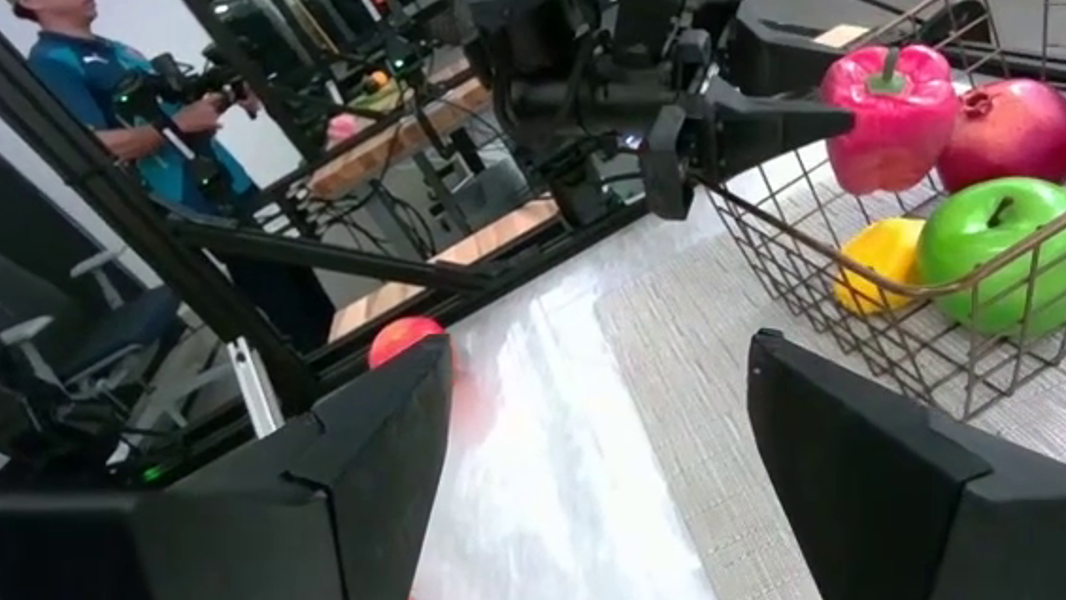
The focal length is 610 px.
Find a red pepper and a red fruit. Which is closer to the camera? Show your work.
Red pepper: at (887, 83), depth ≈ 32.7 cm
Red fruit: at (1017, 133), depth ≈ 36.1 cm
Compare the depths: 32.7 < 36.1
Closer to the camera: red pepper
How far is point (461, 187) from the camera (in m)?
2.904
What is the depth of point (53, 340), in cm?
239.0
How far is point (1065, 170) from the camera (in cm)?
36.2
